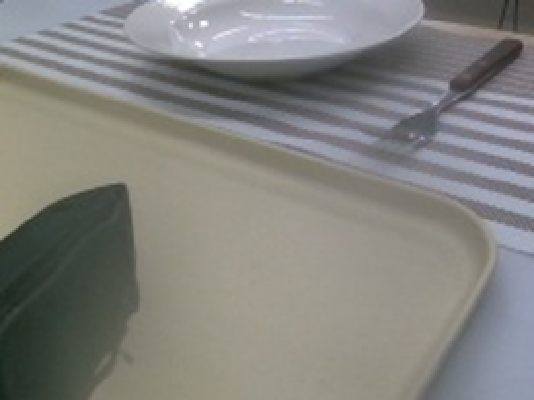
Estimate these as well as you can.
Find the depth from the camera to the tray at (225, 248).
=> 0.234 m.
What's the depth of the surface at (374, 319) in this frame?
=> 0.193 m.
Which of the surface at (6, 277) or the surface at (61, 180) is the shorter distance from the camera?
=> The surface at (6, 277).
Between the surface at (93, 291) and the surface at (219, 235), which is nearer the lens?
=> The surface at (93, 291).
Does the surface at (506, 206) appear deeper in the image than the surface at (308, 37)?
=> No.
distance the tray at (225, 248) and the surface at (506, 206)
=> 0.123 m.
